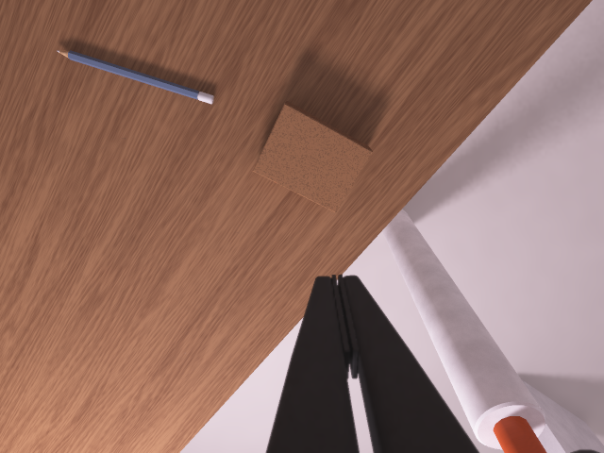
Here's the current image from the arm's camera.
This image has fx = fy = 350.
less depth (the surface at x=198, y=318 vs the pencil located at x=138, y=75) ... The pencil located at x=138, y=75.
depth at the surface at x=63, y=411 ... 48.7 centimeters.
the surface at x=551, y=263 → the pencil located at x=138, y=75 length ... 127.6 centimeters.
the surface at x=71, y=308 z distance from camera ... 41.5 centimeters.
